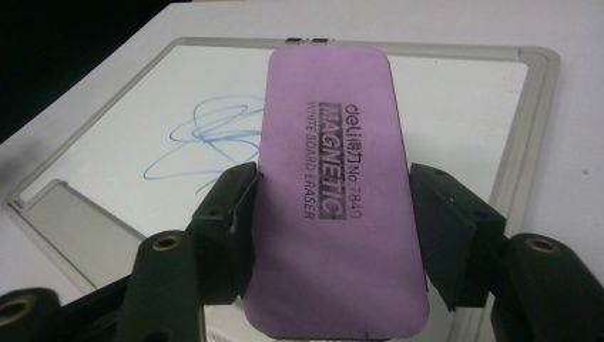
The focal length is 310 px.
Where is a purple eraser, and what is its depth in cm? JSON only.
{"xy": [336, 288], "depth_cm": 8.1}
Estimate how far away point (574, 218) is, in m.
0.160
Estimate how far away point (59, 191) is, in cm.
30.3
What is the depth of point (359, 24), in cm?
33.3
